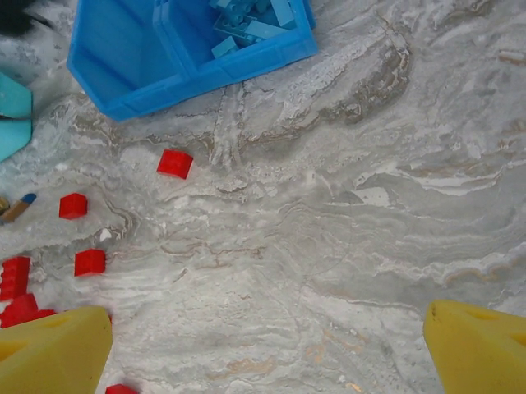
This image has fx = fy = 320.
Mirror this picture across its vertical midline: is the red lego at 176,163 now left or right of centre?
Right
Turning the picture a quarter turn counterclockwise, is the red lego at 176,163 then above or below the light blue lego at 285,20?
Below
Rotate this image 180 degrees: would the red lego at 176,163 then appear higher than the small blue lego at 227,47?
Yes
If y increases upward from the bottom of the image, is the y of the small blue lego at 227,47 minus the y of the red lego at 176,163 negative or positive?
Positive
